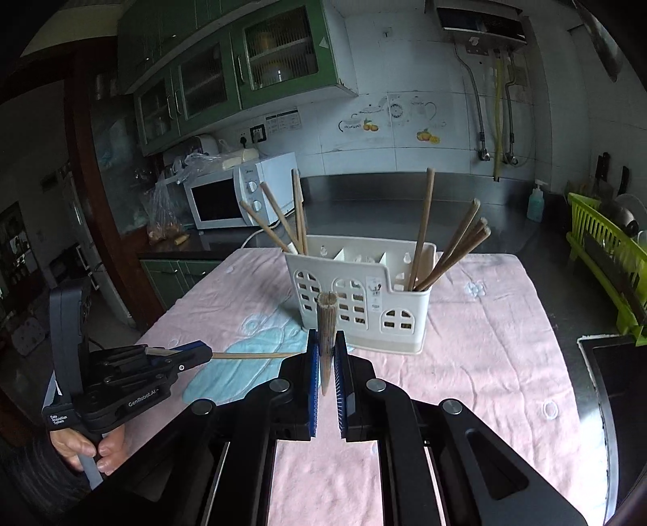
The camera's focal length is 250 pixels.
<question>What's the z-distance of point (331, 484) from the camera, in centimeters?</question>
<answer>19.0</answer>
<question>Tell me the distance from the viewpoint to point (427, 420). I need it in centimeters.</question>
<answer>6.3</answer>
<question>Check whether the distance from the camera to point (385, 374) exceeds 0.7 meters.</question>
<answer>no</answer>
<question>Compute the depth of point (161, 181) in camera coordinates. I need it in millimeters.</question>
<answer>1050</answer>
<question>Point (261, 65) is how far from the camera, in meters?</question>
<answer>0.668</answer>
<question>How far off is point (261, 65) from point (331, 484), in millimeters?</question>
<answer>1140</answer>
